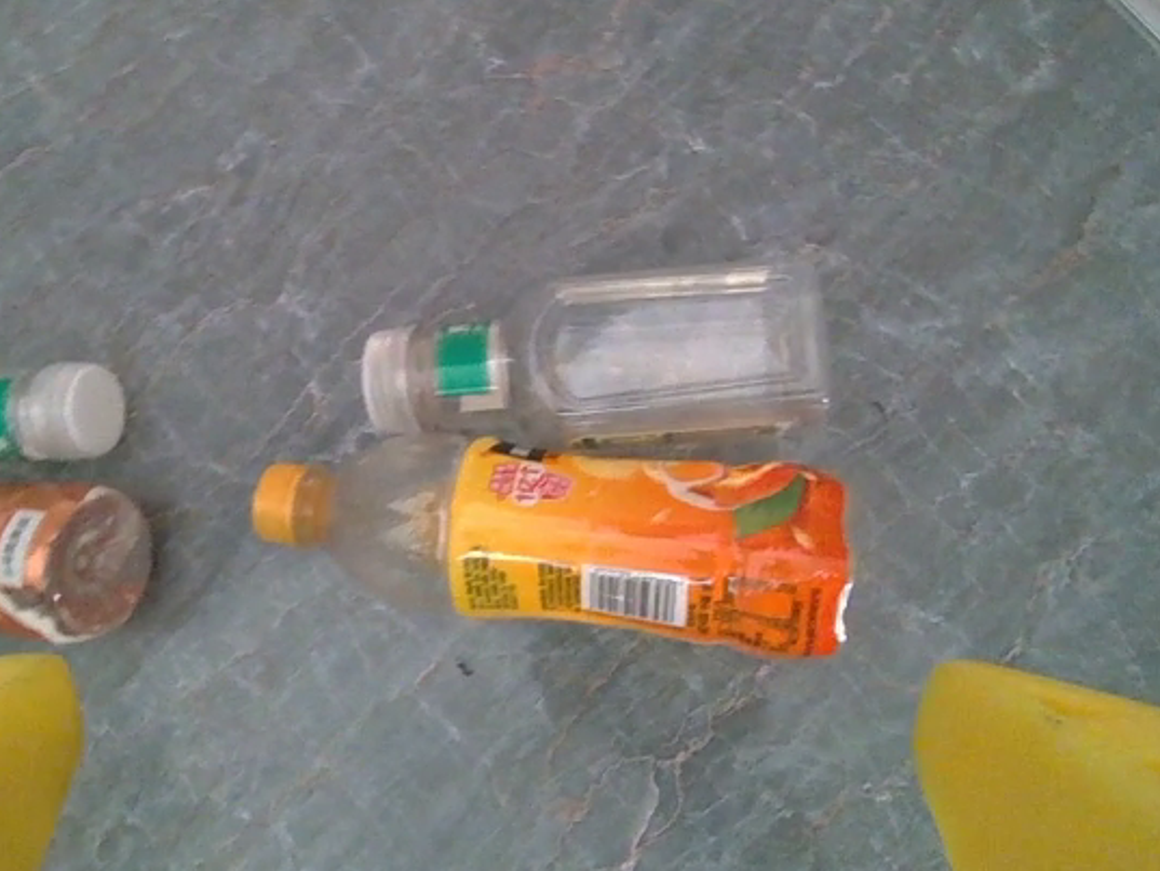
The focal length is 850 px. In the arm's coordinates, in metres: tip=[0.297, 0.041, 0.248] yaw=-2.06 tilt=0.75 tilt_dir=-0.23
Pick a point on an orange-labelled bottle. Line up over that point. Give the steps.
Orange-labelled bottle: at (638, 550)
Going straight down, the gripper lands at: (632, 637)
Gap right in the image: about 0.005 m
Gap up in the image: about 0.027 m
Image right, in the arm's axes = (cos(yaw), sin(yaw)) = (cos(-2.06), sin(-2.06)) = (-0.470, -0.883)
Image up, in the arm's axes = (-sin(yaw), cos(yaw)) = (0.883, -0.470)
Move = gap right * image right + gap up * image up = 0.005 * (-0.470, -0.883) + 0.027 * (0.883, -0.470) = (0.021, -0.017) m
Target = tip + move = (0.297, 0.041) + (0.021, -0.017) = (0.318, 0.024) m
Distance to move = sqrt(0.021^2 + (-0.017)^2) = 0.027 m
Lined up already (within 0.02 m)? 0.027 >= 0.02, so no
